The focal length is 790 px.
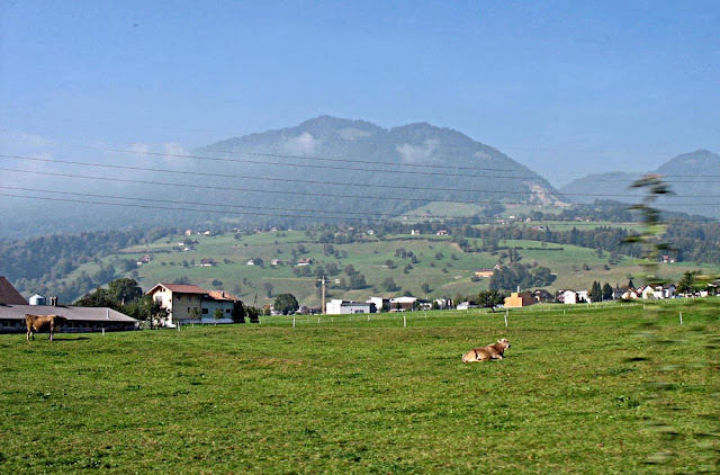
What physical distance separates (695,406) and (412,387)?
20195 mm

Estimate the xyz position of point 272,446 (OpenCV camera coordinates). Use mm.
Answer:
(-1957, 4683, 17781)

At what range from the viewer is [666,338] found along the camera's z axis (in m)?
4.87

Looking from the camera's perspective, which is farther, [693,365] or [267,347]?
[267,347]

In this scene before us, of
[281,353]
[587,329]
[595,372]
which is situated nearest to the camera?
[595,372]

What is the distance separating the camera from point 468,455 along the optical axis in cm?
1622

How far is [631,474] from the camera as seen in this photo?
13.7 metres

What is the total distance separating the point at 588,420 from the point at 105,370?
2436 cm

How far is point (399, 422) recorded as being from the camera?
20.5m

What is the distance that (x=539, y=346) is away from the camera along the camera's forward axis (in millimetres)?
42156

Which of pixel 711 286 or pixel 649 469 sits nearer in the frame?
pixel 711 286

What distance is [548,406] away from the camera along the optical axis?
21625 millimetres

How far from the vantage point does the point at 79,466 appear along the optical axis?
630 inches

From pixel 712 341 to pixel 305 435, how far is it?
1524cm

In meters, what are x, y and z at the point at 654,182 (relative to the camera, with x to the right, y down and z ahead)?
(1.79, -0.33, 4.82)

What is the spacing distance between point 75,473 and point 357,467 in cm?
547

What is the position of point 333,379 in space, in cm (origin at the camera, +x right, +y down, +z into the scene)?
(-102, 550, 3061)

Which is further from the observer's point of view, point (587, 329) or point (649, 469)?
point (587, 329)

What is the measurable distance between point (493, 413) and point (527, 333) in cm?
3394

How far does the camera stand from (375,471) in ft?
49.5

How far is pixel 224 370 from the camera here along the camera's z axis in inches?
1400

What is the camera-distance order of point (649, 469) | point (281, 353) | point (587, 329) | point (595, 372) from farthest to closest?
point (587, 329)
point (281, 353)
point (595, 372)
point (649, 469)

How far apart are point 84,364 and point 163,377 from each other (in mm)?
8213
